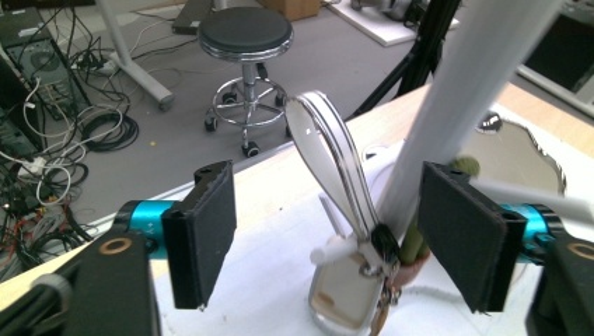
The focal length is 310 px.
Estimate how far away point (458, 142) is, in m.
0.104
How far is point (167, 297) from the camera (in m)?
0.264
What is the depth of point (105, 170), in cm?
113.9
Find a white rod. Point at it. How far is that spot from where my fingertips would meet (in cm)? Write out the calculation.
Where the fingertips would meet: at (323, 188), depth ~ 11.4 cm
White rod: at (503, 24), depth ~ 7.5 cm
Forward = object depth - fingertip depth = 7.5 - 11.4 = -3.9 cm
Right of the fingertips ~ 4.2 cm
Down from the fingertips ~ -4.3 cm
Distance = sqrt(forward**2 + right**2 + down**2) = sqrt((-3.9)**2 + 4.2**2 + (-4.3)**2) = 7.2 cm
